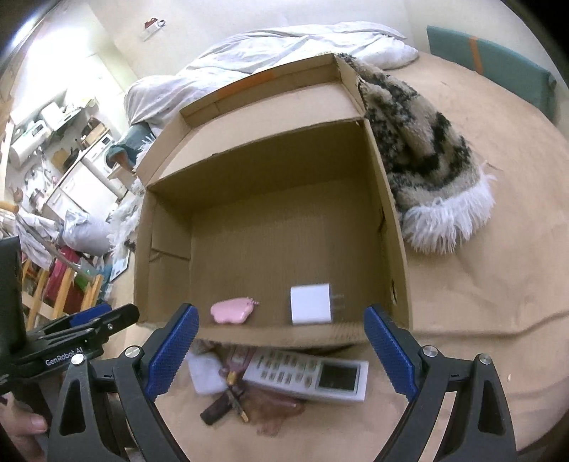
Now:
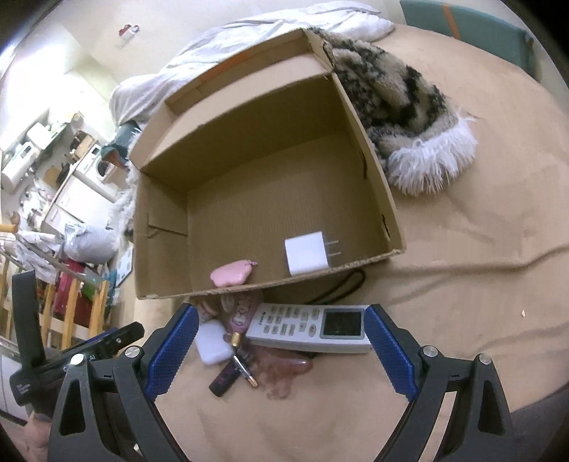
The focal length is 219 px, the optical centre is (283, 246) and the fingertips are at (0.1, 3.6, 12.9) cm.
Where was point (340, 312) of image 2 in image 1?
[337, 366]
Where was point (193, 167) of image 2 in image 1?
[202, 192]
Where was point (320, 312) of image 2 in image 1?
[317, 363]
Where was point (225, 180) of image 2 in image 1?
[234, 209]
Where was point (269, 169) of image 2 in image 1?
[280, 205]
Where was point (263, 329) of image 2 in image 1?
[260, 374]
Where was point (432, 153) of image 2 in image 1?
[451, 216]
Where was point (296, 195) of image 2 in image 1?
[307, 239]
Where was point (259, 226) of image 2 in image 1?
[264, 265]
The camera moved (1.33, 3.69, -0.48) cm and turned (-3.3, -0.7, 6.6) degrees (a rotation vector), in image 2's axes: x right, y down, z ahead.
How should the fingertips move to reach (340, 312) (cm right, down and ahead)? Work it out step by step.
In image 1: (337, 366)
Lens distortion: too large to triangulate
Depth by eye ≈ 19.8 cm
Right of the camera ≈ 5.5 cm
Down from the camera ≈ 6.3 cm
Offset = (right, down, depth) - fingertips = (5.5, 6.3, 19.8) - (0.1, 3.6, 12.9) = (5.4, 2.7, 6.9) cm
Between the fingers? no
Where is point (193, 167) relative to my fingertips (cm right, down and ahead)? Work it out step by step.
In image 1: (202, 192)
Lens distortion: too large to triangulate
Depth by eye ≈ 28.1 cm
Right of the camera ≈ -12.9 cm
Down from the camera ≈ -11.4 cm
Offset = (right, down, depth) - fingertips = (-12.9, -11.4, 28.1) - (0.1, 3.6, 12.9) = (-13.0, -15.0, 15.2) cm
Between the fingers? no
